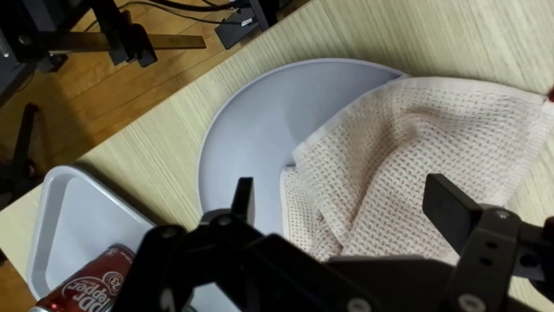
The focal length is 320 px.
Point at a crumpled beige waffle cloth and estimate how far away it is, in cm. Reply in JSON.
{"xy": [415, 164], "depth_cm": 21.8}
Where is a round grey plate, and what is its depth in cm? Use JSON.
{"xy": [246, 143], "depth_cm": 29.4}
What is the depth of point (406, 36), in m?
0.226
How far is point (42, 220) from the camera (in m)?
0.429
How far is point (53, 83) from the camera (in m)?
1.320
